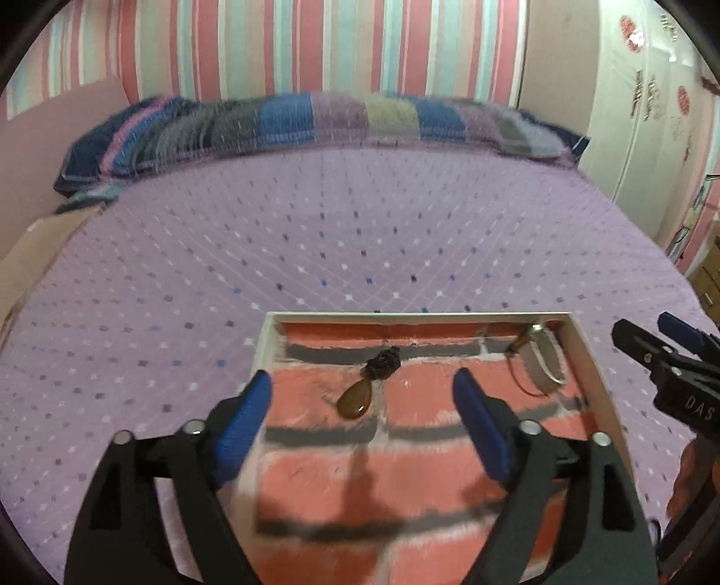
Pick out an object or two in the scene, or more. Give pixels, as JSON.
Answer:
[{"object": "box", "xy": [595, 376]}]

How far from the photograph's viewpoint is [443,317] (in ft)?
0.841

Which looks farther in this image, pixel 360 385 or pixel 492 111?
pixel 492 111

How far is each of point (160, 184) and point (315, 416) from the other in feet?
2.600

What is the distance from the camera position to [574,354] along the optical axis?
0.245 meters

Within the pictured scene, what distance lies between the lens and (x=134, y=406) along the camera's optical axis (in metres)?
0.195

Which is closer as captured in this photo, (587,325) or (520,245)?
(587,325)

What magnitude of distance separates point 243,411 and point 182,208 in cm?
57.2

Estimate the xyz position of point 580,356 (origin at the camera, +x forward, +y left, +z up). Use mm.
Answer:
(235, -248, -68)

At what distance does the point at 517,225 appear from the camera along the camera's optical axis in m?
0.452

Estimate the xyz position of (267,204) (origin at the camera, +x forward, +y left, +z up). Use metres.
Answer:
(0.467, 0.168, 0.165)

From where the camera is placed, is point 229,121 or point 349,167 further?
point 229,121

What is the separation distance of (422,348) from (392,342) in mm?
30

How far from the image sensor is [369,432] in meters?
0.204

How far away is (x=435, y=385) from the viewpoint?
23.5cm

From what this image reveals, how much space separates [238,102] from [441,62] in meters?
1.045

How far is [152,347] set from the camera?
248 millimetres

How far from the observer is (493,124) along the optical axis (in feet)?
2.639
